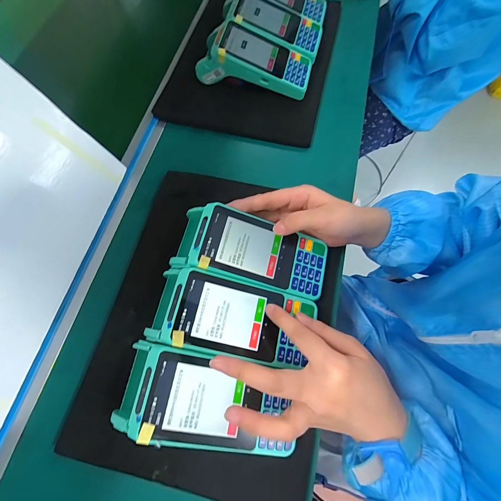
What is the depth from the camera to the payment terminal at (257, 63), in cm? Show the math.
Opposite edges: (196, 63), (307, 87)
Physical size across the view: about 17.3 cm
Size in pixels = sqrt((307 - 196)^2 + (87 - 63)^2) = 114 px
Focal length: about 280 px
Distance from the camera = focal length * physical size / size in pixels = 280 * 17.3 / 114 = 42.5 cm
